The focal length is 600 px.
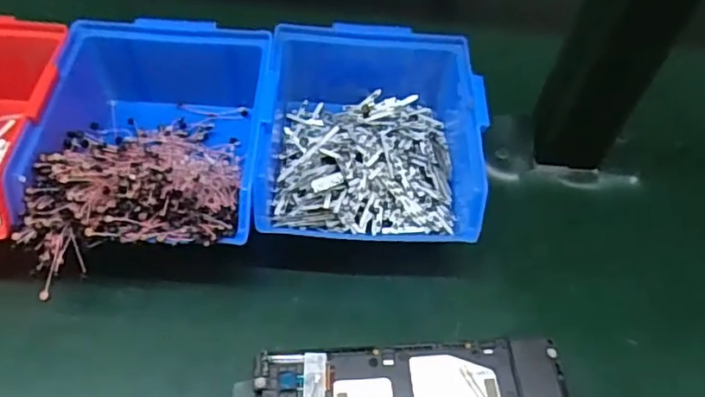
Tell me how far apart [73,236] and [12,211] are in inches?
1.27

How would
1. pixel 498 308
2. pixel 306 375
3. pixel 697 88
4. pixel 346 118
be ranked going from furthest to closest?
1. pixel 697 88
2. pixel 346 118
3. pixel 498 308
4. pixel 306 375

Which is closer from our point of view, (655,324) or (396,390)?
(396,390)

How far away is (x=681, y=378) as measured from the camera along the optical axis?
320 millimetres

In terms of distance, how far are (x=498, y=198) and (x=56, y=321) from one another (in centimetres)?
26.9

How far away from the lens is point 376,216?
0.344m

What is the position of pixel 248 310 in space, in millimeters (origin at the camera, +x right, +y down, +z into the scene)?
(-58, 63, 335)

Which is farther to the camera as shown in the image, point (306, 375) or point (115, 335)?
point (115, 335)

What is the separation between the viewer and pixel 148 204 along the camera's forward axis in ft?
1.021

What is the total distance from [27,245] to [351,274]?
6.73 inches

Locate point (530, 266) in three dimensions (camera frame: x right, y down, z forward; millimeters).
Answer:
(108, 41, 360)

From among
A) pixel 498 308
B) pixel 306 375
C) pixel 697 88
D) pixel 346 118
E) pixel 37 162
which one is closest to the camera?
pixel 306 375

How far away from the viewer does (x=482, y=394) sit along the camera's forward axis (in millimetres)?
286

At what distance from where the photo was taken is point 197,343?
1.044 ft

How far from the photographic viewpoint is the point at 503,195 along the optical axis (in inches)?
15.33

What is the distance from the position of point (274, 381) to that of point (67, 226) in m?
0.129

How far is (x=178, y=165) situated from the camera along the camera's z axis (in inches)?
13.65

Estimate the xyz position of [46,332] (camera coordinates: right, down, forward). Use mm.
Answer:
(-159, 70, 309)

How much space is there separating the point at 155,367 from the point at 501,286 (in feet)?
0.648

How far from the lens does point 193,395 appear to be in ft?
0.988

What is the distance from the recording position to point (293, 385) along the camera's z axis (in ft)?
0.923

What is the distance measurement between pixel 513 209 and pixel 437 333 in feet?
0.337

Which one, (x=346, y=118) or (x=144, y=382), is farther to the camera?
(x=346, y=118)
